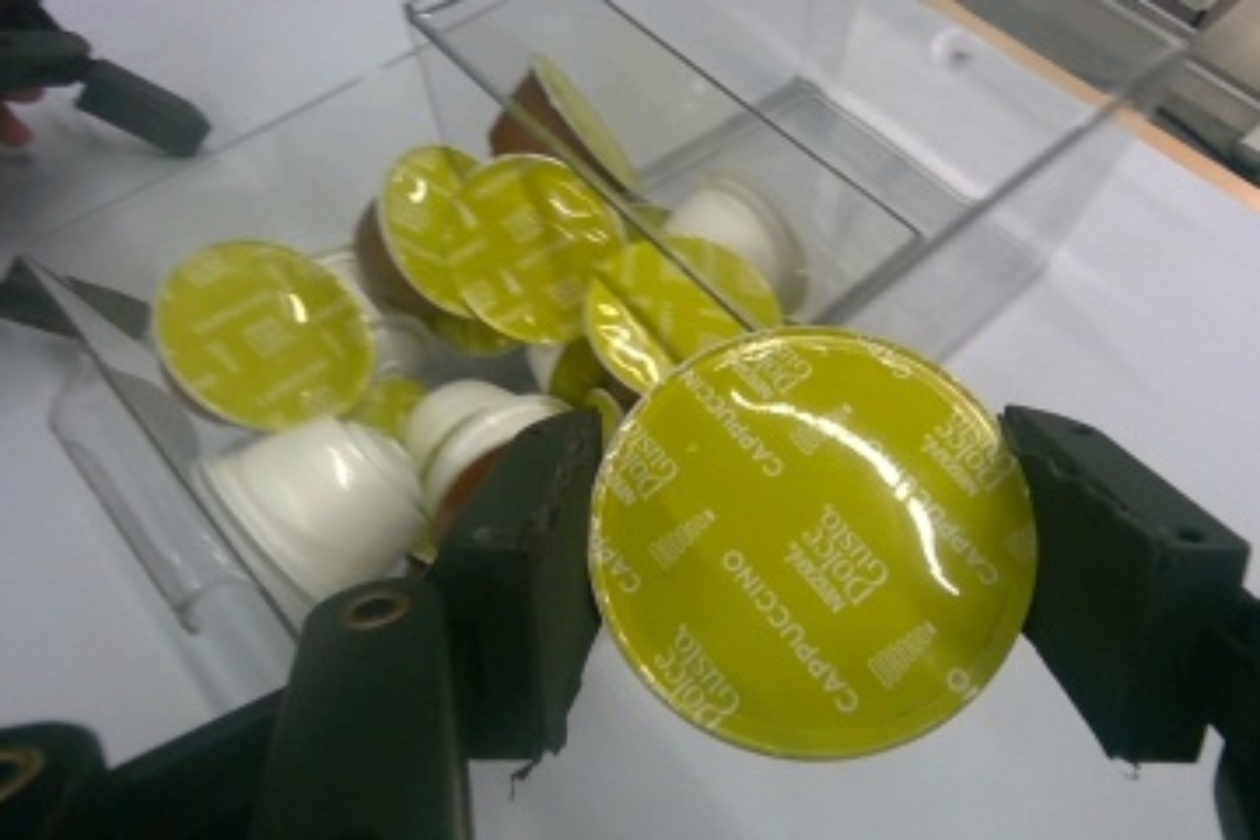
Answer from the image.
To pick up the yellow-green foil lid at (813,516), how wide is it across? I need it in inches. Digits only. 2.0
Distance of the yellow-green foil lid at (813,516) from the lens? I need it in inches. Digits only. 3.5
